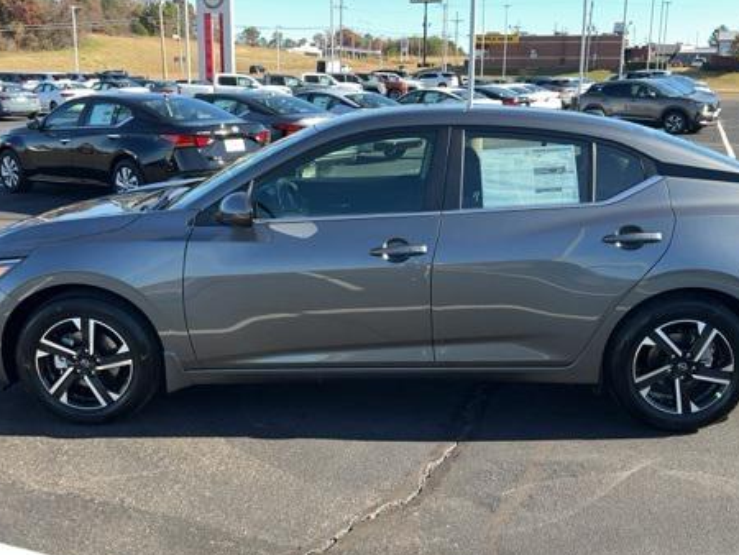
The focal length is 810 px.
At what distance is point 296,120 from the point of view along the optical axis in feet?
46.8

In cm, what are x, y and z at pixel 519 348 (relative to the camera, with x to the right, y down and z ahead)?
(73, 35, 395)

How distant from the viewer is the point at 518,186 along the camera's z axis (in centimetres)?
396

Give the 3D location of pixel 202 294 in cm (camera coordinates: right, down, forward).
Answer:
(-81, 8, 398)

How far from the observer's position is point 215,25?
102 ft

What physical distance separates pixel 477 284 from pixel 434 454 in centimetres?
83

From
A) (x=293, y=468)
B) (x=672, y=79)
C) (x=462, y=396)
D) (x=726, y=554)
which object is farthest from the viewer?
(x=672, y=79)

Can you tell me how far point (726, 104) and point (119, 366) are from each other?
47350 millimetres

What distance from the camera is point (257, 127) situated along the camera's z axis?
11169 mm

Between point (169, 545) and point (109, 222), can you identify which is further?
point (109, 222)

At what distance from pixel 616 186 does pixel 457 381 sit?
136cm

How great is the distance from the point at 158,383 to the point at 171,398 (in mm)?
441

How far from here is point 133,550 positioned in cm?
315

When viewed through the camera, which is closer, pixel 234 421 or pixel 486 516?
pixel 486 516

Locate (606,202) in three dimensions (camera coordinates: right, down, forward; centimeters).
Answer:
(115, -36, 389)

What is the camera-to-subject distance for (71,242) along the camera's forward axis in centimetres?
410

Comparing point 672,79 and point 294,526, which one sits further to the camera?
point 672,79

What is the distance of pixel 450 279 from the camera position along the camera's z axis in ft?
12.6

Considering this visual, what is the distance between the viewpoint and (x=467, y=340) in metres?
3.94

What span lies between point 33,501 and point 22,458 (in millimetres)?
462

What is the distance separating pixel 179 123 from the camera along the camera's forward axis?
10745 mm

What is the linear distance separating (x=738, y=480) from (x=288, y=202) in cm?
245

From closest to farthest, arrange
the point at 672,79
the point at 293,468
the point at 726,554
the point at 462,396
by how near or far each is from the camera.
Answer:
the point at 726,554 → the point at 293,468 → the point at 462,396 → the point at 672,79
